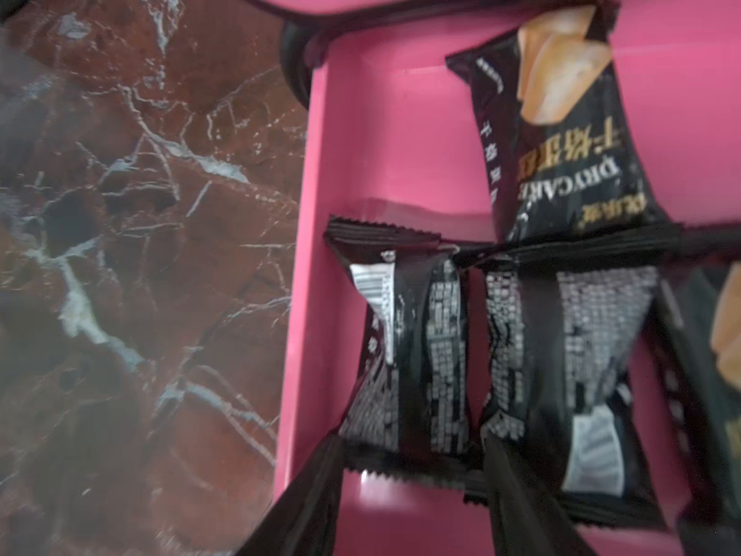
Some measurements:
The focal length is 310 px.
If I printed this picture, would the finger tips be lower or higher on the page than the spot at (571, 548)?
higher

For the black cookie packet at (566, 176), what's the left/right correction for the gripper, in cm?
right by 4.2

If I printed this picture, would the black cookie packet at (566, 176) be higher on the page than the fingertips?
yes

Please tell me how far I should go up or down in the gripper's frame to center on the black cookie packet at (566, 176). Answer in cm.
up by 7.2

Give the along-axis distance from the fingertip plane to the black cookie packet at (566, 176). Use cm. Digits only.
2.6

